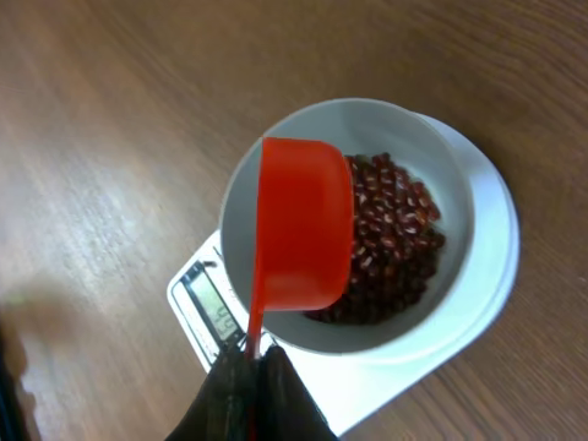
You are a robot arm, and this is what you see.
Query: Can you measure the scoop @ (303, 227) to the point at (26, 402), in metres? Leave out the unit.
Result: 0.411
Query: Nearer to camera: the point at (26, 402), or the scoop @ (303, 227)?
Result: scoop @ (303, 227)
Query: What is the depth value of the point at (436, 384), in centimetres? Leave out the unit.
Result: 23.2
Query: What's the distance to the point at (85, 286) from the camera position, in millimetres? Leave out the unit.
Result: 361
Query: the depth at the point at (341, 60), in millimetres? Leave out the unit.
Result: 299
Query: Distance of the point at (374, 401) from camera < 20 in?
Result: Yes
